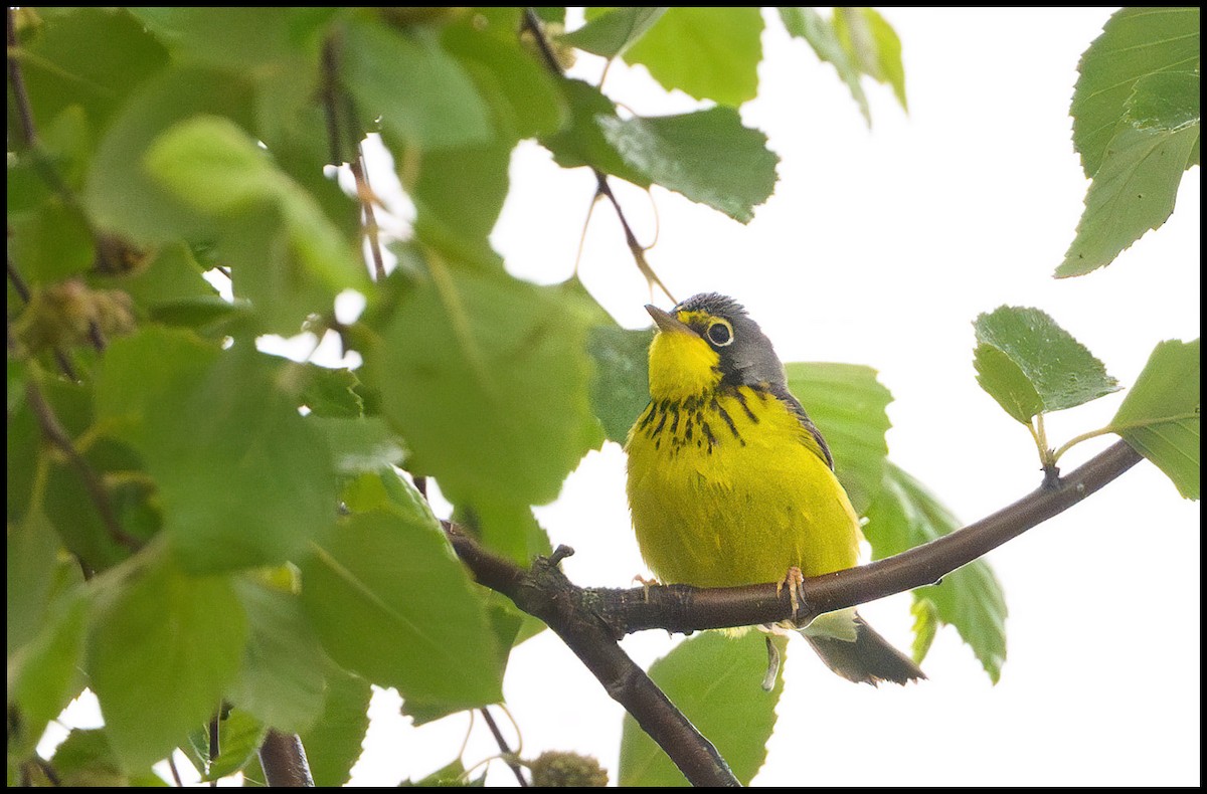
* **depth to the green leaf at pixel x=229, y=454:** 320 mm
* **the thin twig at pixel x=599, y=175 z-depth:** 365 mm
